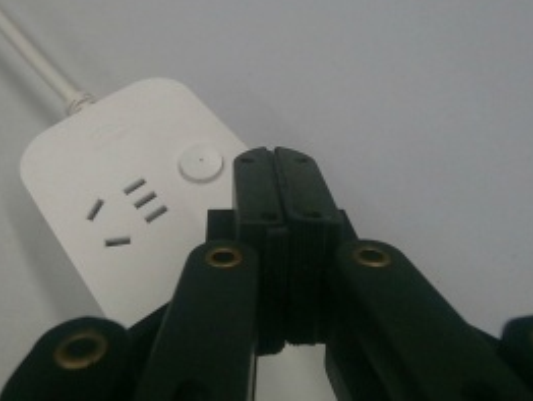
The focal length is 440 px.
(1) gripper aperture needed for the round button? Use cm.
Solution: 1.4
